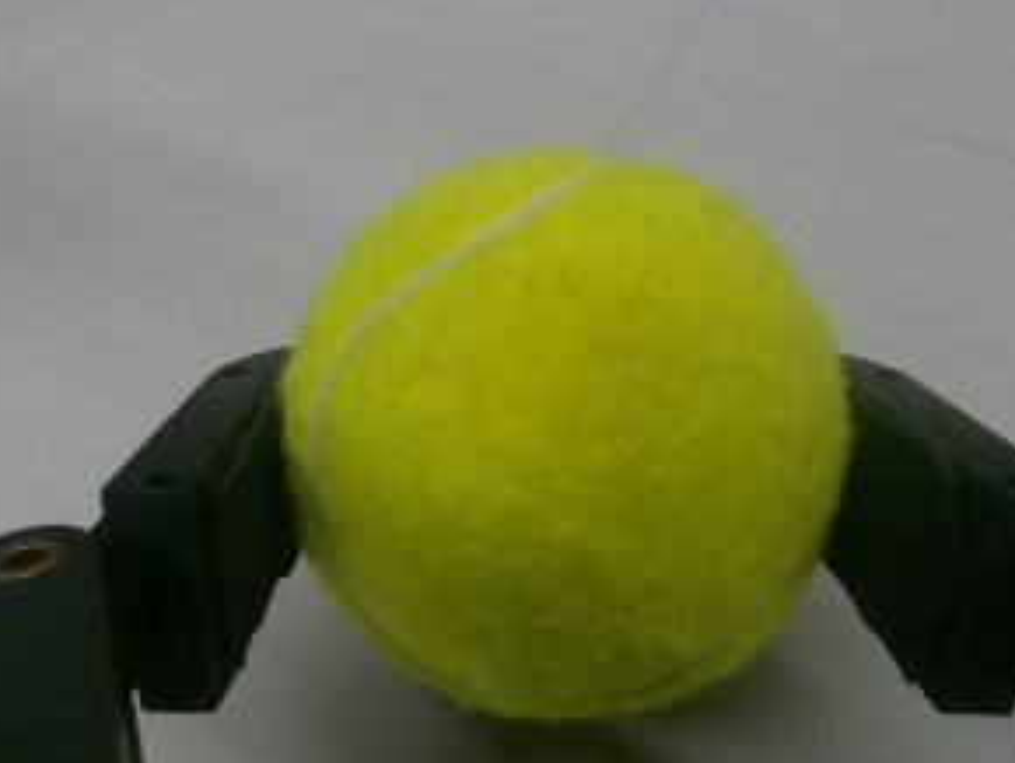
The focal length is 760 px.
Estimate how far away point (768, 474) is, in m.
0.058
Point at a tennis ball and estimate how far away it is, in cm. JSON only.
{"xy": [565, 393], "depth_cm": 5.4}
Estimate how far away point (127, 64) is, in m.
0.206
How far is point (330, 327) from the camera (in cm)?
6.5
